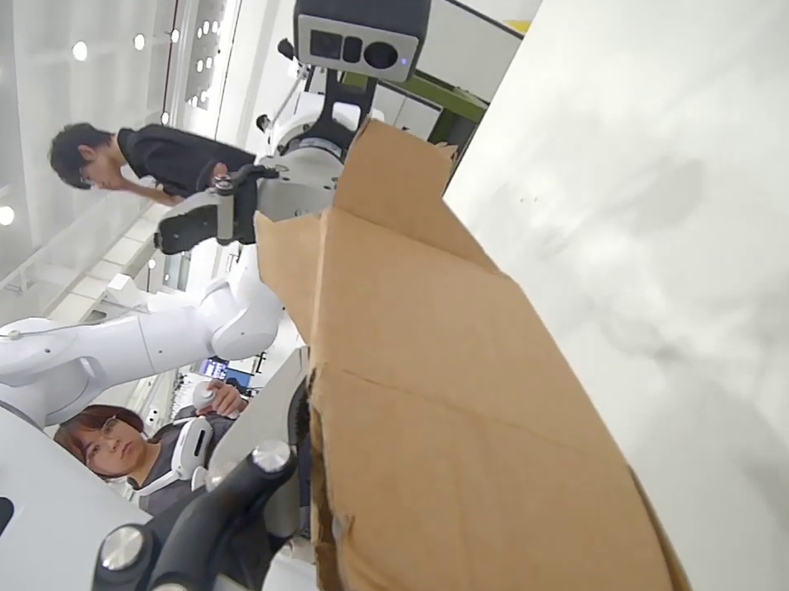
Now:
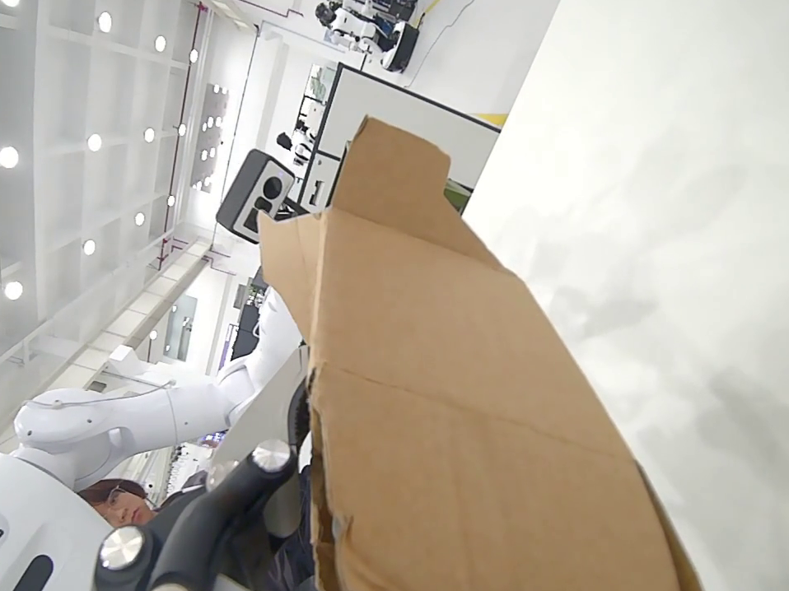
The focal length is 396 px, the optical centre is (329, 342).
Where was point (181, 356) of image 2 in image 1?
[181, 286]
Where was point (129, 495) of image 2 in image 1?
[125, 426]
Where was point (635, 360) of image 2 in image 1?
[679, 306]
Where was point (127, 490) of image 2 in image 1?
[123, 420]
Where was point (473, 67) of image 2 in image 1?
out of view
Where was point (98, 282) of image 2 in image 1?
[92, 207]
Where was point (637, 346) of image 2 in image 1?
[684, 289]
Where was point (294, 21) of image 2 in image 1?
out of view
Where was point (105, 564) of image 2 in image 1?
on the gripper
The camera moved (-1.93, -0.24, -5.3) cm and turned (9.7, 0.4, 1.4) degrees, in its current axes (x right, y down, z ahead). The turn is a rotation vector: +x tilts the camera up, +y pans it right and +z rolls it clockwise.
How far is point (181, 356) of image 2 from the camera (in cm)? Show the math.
In image 1: (181, 286)
Lens distortion: small
Without the rotation = (181, 286) rotated by (-9.7, -0.4, -1.4) degrees = (179, 357)
Parallax in x = 179 − 181 = -2 px, too small to triangulate
Estimated depth ≈ 643.4 cm
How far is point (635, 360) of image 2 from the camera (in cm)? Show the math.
In image 1: (679, 306)
Lens distortion: too large to triangulate
Estimated depth ≈ 26.3 cm
